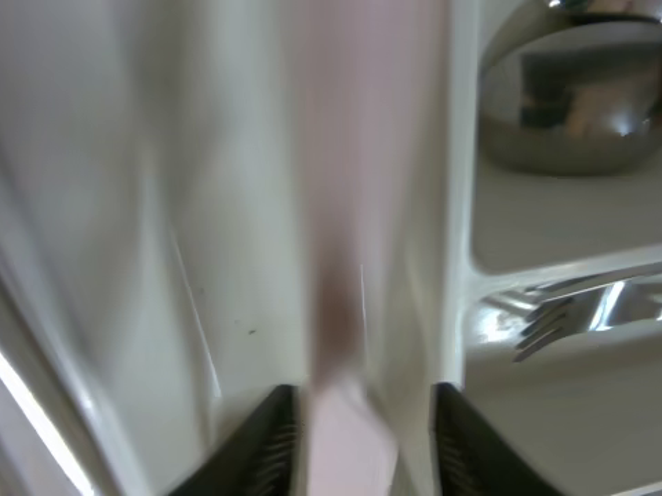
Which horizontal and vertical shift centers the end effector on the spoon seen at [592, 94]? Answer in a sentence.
Go 2.6 inches right and 2.2 inches up.
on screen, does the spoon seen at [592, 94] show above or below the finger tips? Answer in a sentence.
In the picture, the spoon seen at [592, 94] is above the finger tips.
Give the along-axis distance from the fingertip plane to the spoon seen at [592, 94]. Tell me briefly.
2.6 inches along the approach axis.
